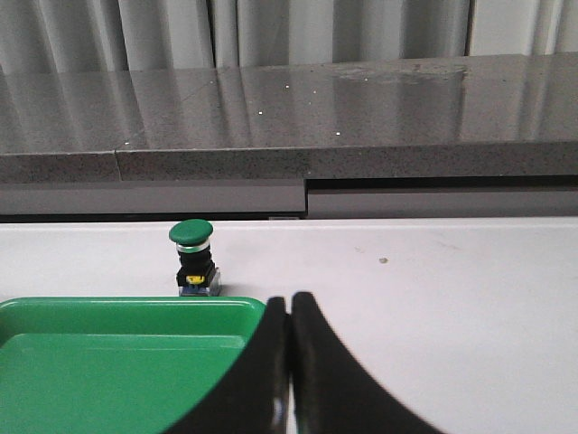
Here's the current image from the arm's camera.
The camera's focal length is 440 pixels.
viewer distance to pixel 544,318 = 0.379 meters
more remote of pixel 339,250 and pixel 340,25 = pixel 340,25
distance camera to pixel 116,56 = 1.022 meters
pixel 84,137 depth (from camera) = 0.587 meters
